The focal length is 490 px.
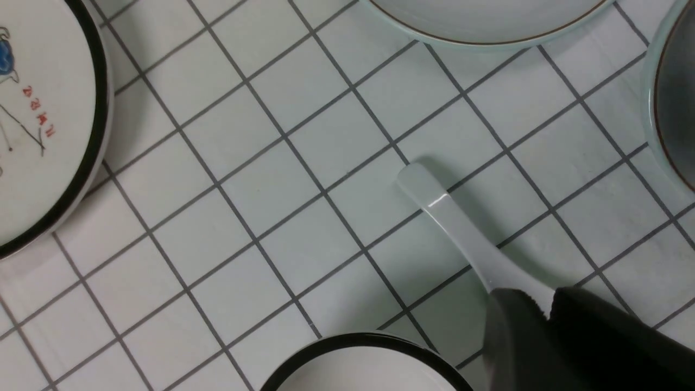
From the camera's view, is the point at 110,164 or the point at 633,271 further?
the point at 110,164

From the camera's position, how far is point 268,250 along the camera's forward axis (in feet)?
0.897

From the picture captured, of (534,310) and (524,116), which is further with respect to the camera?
(524,116)

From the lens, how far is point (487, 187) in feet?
0.878

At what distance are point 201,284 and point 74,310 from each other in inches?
2.93

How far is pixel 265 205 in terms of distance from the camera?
0.275 m

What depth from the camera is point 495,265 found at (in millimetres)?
262

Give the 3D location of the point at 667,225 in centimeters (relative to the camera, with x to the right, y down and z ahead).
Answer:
(16.8, 1.2, 26.0)

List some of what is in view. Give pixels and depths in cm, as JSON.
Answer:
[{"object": "white spoon", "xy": [461, 233], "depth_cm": 26.4}]

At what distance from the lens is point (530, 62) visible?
10.65 inches

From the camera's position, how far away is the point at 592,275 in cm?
26.1

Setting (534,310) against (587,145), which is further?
(587,145)

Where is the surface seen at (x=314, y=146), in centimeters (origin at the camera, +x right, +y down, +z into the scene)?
(-1.9, -3.1, 27.6)

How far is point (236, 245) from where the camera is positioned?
275 mm

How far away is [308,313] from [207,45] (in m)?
0.163

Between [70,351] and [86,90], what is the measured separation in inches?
5.77

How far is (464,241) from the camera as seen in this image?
0.264 m

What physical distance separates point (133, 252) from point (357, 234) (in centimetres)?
12.7
